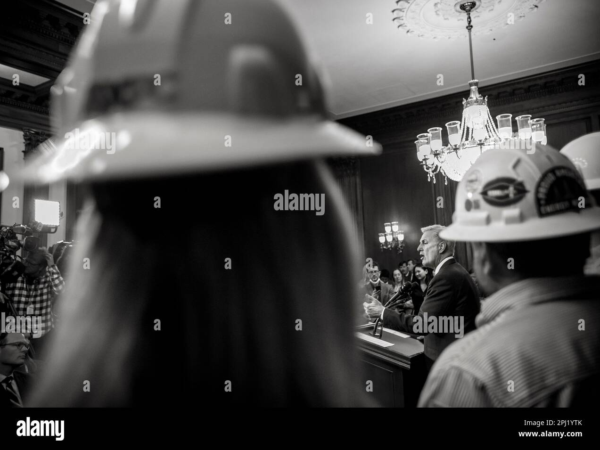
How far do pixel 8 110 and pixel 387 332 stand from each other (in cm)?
392

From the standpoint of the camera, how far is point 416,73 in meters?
4.49

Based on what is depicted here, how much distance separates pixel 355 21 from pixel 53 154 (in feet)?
10.7

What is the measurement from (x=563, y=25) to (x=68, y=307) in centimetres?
450

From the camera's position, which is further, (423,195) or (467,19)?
(423,195)

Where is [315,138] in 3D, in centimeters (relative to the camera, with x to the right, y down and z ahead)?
(2, -12, 55)

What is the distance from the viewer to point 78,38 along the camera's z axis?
261 cm

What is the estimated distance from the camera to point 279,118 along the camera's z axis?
52 centimetres

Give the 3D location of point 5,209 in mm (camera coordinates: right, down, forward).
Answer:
(-2716, -139, 3560)

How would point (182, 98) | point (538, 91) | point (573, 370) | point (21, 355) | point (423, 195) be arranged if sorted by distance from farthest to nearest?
point (423, 195)
point (538, 91)
point (21, 355)
point (573, 370)
point (182, 98)

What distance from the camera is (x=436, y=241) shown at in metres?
2.07

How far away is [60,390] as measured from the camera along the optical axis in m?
0.65

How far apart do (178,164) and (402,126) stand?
5.53 metres

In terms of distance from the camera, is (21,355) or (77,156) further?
(21,355)

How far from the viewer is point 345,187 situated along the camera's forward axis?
245 inches

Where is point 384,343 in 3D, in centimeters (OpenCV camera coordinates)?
(44, 61, 199)

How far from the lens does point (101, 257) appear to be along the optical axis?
57 cm

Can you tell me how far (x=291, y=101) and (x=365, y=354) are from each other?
172cm

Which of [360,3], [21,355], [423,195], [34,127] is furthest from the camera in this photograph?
[423,195]

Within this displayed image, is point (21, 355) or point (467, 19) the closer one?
point (21, 355)

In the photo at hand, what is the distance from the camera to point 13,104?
3656 millimetres

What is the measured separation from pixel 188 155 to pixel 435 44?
3943 mm

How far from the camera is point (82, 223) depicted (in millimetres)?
581
